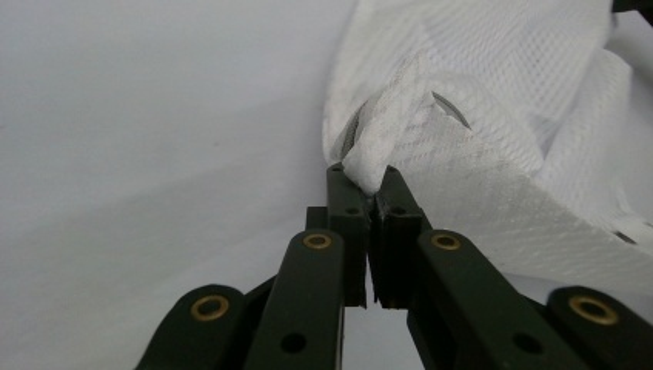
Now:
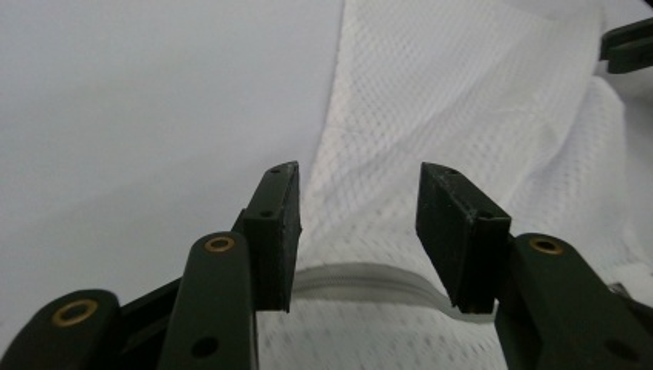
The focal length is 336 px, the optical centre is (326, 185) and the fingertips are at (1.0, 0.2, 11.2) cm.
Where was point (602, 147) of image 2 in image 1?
[611, 98]
